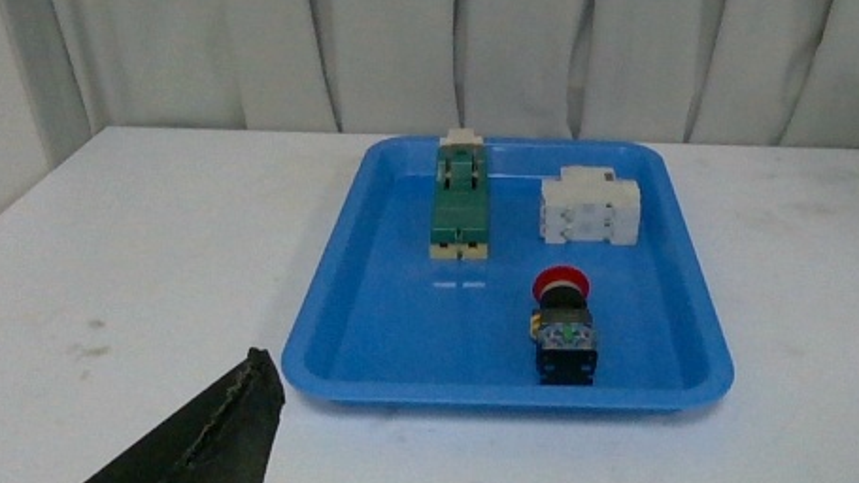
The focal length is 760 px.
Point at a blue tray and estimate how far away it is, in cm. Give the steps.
Pixel: (399, 327)
Edge pixels: (318, 270), (703, 278)
Apparent span = √((703 - 318)² + (278 - 270)²) = 385 px
True span ≈ 25.9 cm
Depth = focal length × true span / apparent span = 760 × 25.9 / 385 = 51.1 cm
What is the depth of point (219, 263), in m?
0.576
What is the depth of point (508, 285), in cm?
54.9
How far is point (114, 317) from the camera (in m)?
0.519
